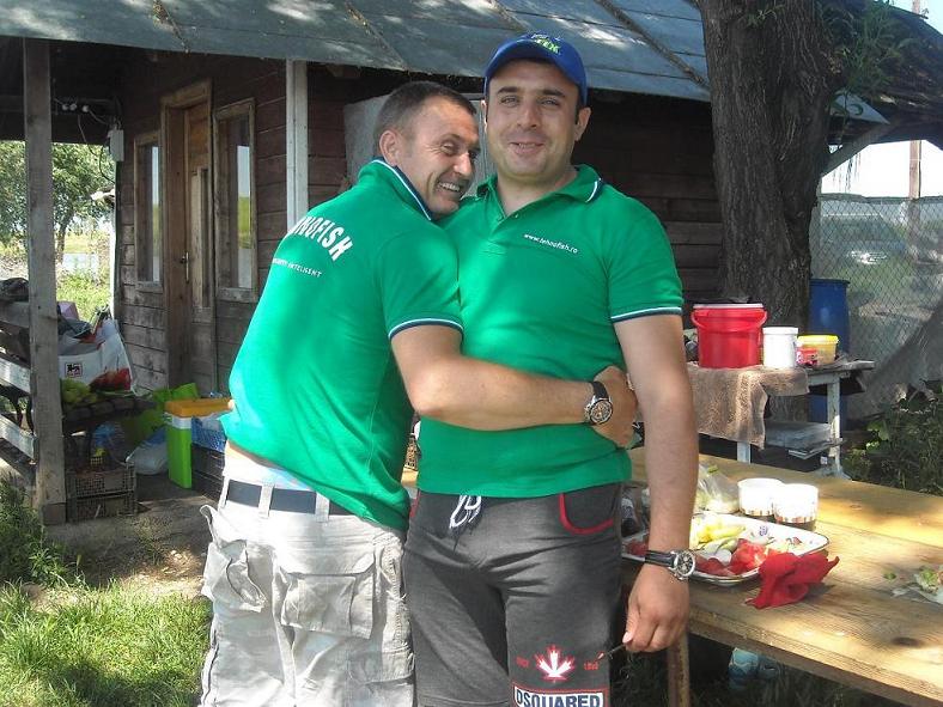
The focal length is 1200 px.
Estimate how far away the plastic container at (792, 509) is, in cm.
294.4
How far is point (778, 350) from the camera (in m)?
4.459
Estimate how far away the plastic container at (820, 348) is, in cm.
473.6
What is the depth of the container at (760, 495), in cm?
302.3
